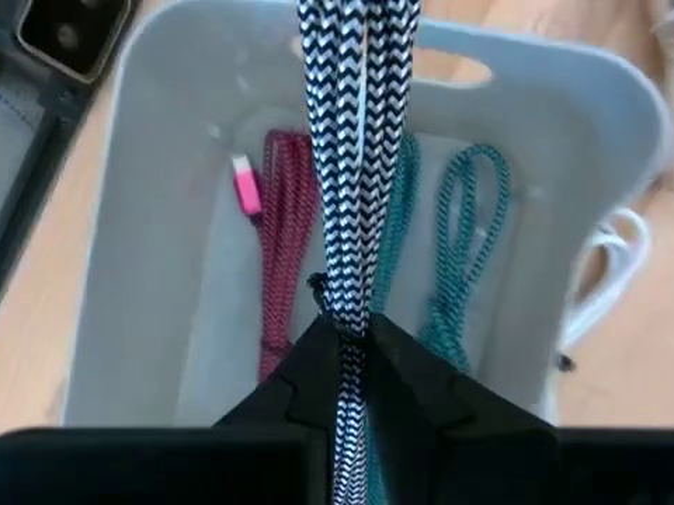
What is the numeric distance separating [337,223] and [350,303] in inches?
0.68

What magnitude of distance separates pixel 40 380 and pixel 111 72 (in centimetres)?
14.8

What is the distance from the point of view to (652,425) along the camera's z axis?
0.199 m

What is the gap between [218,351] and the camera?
0.195 meters

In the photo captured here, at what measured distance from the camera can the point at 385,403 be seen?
0.264ft

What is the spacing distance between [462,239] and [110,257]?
0.134 meters

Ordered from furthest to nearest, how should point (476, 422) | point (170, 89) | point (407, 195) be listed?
1. point (407, 195)
2. point (170, 89)
3. point (476, 422)

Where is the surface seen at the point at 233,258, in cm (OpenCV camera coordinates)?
(-4.5, 0.3, 19.4)

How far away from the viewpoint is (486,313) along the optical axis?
7.59 inches

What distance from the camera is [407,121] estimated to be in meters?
0.188

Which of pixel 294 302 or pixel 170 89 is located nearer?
pixel 170 89

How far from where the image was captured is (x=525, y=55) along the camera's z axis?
5.32 inches

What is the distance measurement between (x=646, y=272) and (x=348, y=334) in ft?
0.507

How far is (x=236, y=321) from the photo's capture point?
7.66 inches

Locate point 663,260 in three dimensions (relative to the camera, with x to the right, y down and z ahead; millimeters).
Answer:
(130, 3, 190)

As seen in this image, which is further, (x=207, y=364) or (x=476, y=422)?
(x=207, y=364)

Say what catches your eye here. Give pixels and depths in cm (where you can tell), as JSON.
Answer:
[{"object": "black-and-white braided cable", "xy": [346, 155]}, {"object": "grey tray", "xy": [155, 223], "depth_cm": 17.2}]

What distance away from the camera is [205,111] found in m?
0.183
